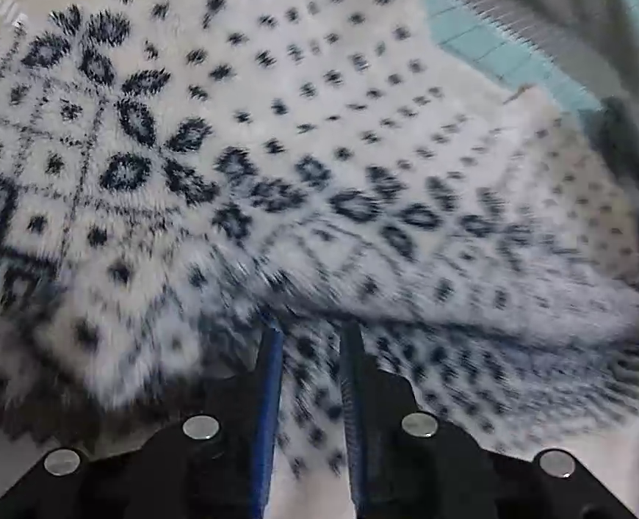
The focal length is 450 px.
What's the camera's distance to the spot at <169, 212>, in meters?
The depth is 0.165 meters.
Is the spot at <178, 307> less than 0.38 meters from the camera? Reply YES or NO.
YES
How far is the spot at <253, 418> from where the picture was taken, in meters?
I'd say 0.091 meters.
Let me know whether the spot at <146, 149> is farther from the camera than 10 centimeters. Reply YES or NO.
YES
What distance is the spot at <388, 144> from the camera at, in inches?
Maybe 8.8 inches.
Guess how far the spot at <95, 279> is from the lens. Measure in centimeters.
That's 14.2 centimeters.
